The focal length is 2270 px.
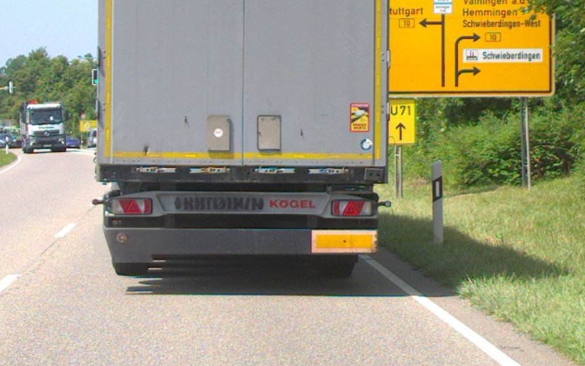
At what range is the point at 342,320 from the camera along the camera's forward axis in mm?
18018

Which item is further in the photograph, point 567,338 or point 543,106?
point 543,106

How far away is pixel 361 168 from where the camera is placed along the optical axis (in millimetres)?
19097

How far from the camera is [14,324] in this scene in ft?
56.3

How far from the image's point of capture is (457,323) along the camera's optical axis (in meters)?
17.8

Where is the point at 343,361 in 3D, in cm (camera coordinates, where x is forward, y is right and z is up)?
(1479, 33, -115)

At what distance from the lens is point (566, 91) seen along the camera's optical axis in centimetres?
4389

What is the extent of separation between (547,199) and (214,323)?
21970mm

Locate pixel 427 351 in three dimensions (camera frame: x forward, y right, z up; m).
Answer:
(15.50, 0.92, -1.14)

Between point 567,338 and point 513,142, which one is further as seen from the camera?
point 513,142

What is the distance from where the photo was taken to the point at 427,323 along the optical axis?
17797 millimetres

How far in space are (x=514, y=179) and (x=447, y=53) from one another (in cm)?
351

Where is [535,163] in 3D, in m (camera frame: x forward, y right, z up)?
(46.10, 4.91, 0.39)

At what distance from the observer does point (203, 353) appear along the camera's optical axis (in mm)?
15153

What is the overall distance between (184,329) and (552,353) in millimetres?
2914

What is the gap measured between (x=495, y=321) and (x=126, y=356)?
3.98 metres

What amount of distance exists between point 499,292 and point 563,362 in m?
4.70

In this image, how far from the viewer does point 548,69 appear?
43.9m

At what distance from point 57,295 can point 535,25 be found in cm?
2514

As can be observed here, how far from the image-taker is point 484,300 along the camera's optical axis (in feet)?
65.1
